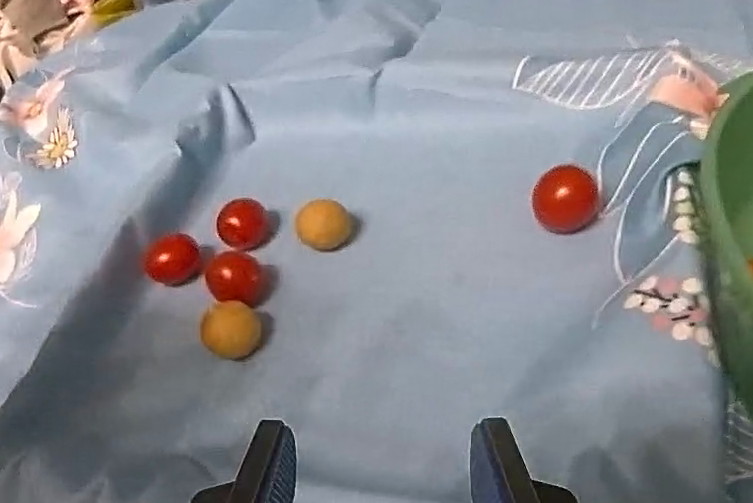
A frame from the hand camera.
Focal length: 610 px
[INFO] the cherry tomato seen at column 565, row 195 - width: 0.030m.
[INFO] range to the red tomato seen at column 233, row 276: 0.279m.
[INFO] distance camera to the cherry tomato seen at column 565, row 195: 0.264m.
